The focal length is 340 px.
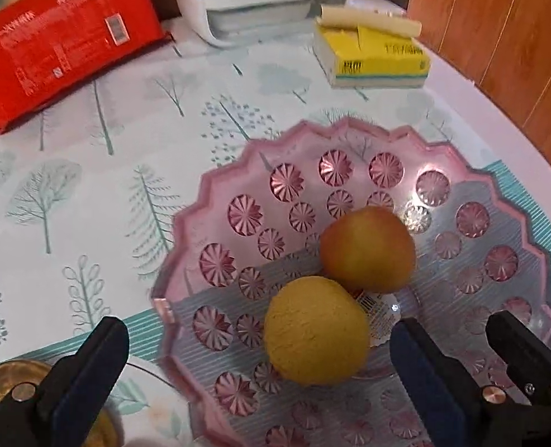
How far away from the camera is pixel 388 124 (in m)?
0.368

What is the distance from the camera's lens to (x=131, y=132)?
352mm

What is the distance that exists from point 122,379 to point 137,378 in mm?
12

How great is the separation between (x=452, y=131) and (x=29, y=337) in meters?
0.493

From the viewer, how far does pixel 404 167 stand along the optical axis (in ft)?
0.885

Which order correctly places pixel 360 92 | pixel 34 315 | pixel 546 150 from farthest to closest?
pixel 546 150 > pixel 360 92 > pixel 34 315

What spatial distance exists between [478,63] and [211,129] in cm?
185.4

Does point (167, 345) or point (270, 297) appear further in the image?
point (270, 297)

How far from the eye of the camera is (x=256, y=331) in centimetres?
21.8

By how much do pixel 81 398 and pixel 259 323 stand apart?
157 mm

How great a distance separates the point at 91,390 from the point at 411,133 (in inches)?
10.72

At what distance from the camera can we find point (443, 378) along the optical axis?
0.252ft

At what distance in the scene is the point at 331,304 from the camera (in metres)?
0.176

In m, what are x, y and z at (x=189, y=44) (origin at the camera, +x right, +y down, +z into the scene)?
(-0.128, -0.273, 0.460)

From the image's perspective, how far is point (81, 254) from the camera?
0.269m

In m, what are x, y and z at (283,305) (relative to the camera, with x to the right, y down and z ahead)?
(0.005, 0.045, 0.184)

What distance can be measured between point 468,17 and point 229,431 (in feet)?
6.834

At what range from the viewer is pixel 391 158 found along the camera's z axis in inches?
10.63

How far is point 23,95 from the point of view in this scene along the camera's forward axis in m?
0.339

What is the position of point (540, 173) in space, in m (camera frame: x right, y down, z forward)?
(0.346, -0.065, 0.346)

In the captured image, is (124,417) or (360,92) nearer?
(124,417)

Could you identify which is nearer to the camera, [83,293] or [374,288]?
[374,288]

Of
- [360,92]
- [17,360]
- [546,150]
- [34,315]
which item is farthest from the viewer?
[546,150]
